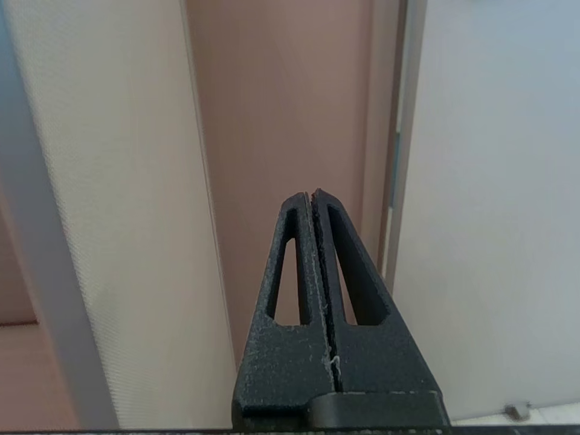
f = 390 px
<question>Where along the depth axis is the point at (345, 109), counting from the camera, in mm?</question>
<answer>Approximately 563 mm.</answer>
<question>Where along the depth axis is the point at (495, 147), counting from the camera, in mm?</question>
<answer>Approximately 559 mm.</answer>
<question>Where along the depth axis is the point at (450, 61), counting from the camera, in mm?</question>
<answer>Approximately 498 mm.</answer>
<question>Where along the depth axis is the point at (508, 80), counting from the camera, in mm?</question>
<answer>Approximately 516 mm.</answer>
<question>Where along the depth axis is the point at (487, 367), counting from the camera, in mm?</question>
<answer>Approximately 777 mm.</answer>
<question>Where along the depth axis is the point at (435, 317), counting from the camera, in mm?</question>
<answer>Approximately 696 mm.</answer>
